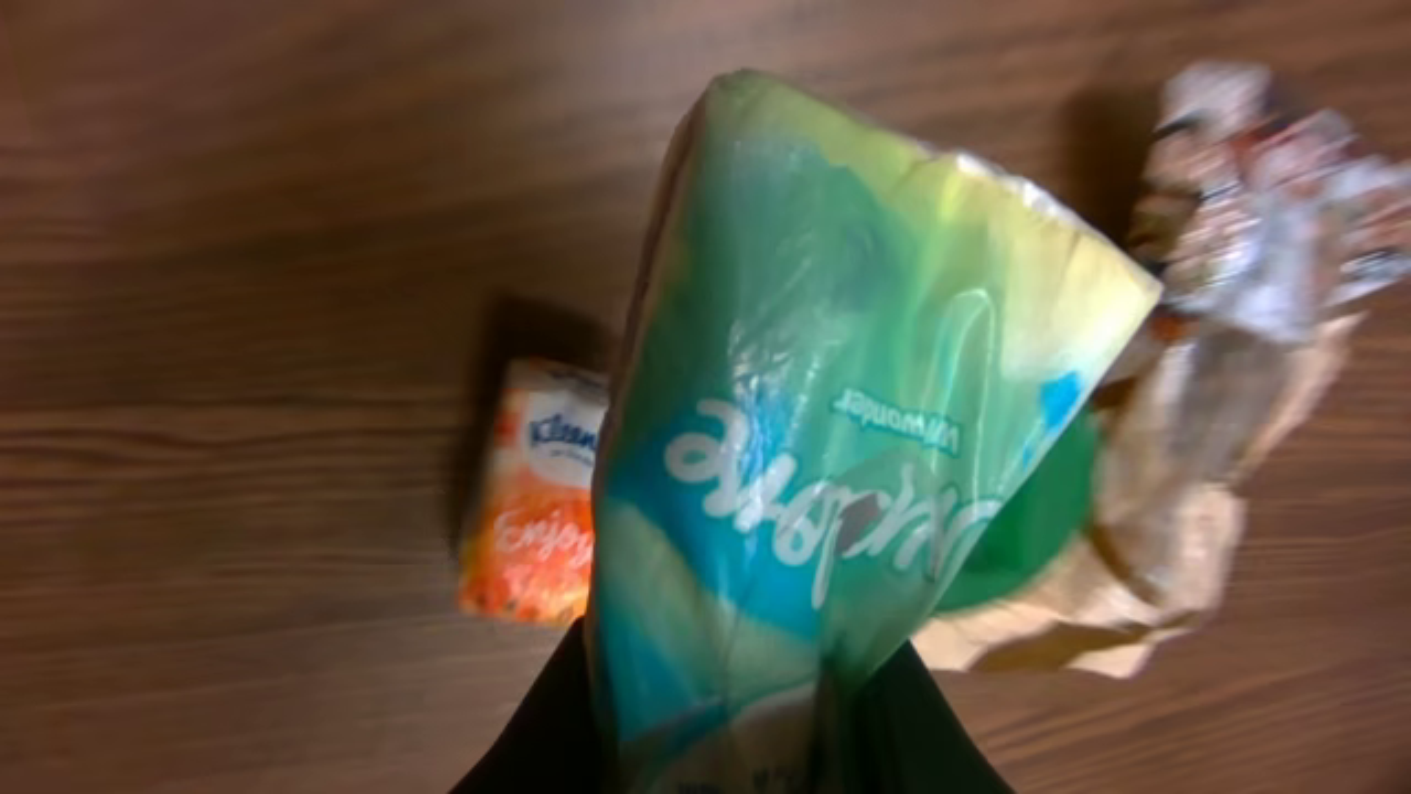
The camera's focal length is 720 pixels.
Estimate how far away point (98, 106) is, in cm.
18.0
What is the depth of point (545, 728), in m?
0.06
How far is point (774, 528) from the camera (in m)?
0.06
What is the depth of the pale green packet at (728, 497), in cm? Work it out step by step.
True size ≈ 6.2 cm
Edges: (596, 696), (960, 152)
Size in pixels = √((960 - 596)² + (696 - 152)²) = 655 px
Depth = focal length · true size / size in pixels = 720 · 6.2 / 655 = 6.8 cm
